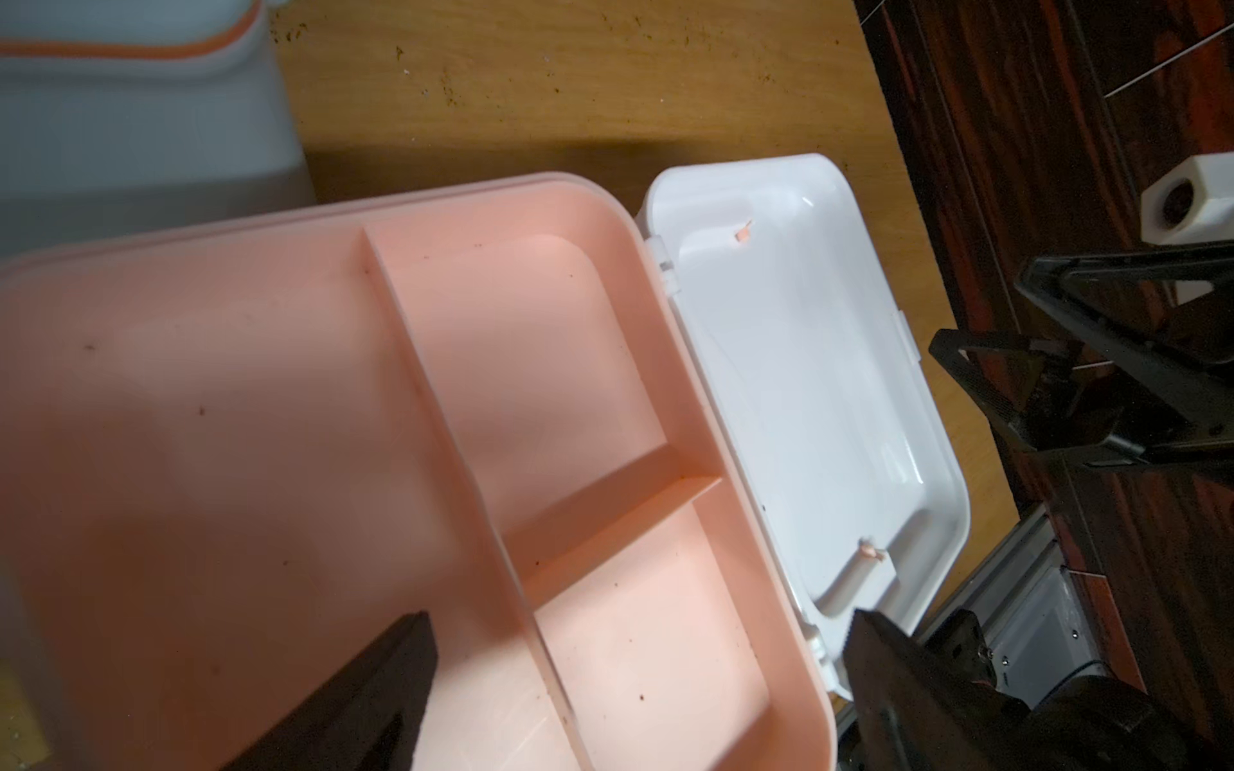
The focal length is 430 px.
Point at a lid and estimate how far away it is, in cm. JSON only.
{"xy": [794, 327], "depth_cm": 22.7}
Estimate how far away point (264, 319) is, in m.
0.11
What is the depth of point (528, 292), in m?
0.15
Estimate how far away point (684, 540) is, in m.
0.16
